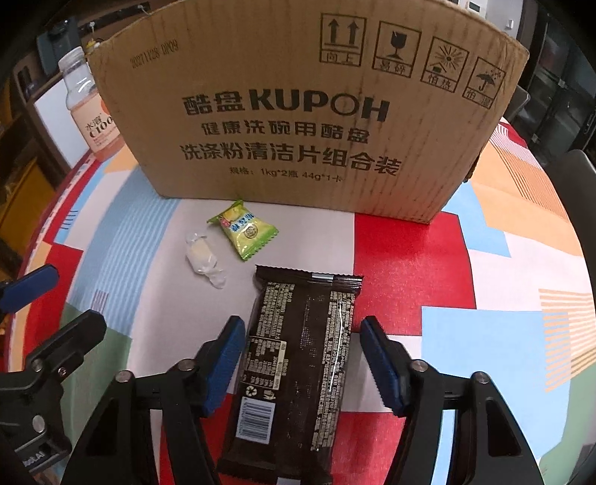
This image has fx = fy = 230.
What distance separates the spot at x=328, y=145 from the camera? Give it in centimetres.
11.4 cm.
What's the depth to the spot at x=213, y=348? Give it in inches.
3.4 in.
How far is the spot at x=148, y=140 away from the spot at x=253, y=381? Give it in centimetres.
15.7 cm.
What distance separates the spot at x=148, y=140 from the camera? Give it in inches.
4.7 in.
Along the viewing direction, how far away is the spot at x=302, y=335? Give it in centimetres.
10.8 cm.
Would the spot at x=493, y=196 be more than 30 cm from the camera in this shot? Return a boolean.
False
